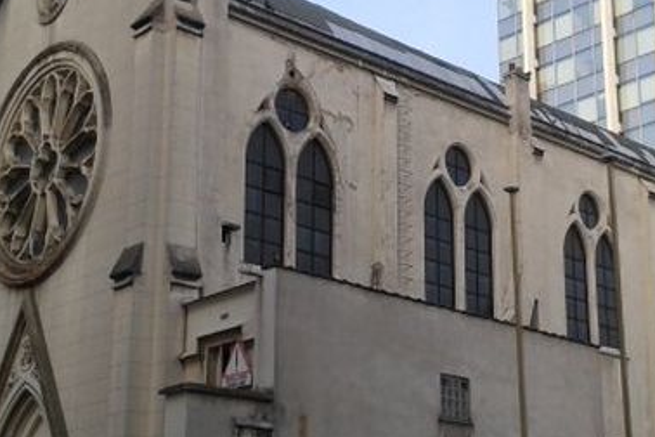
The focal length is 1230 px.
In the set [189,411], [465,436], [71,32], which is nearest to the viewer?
[189,411]

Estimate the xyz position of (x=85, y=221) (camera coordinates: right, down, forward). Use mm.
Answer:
(-5733, 69, 29621)

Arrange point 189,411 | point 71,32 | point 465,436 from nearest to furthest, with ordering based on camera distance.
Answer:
1. point 189,411
2. point 465,436
3. point 71,32

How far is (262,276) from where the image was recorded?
82.7 ft

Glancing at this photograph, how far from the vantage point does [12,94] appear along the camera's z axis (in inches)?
1365

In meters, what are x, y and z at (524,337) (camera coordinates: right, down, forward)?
(4.60, 2.77, 28.56)

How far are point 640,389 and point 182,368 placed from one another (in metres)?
17.5

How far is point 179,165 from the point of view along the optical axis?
90.4ft

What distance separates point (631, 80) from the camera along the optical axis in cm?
7592

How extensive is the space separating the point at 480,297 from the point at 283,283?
10.8m

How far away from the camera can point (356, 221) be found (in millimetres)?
31414

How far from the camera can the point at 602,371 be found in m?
34.9

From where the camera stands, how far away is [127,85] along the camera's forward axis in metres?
29.5

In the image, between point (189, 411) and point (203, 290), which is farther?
point (203, 290)

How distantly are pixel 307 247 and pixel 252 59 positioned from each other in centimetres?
474

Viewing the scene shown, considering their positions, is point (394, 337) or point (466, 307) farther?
point (466, 307)

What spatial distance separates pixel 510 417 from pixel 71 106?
1360cm

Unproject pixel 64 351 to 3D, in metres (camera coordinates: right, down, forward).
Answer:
(-6.10, 3.09, 28.92)

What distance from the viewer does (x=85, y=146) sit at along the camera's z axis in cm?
3119

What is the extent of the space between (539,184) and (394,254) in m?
7.13

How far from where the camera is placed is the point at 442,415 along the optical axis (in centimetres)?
2661

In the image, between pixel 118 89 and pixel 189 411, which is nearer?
pixel 189 411

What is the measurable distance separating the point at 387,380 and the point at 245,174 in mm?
6417
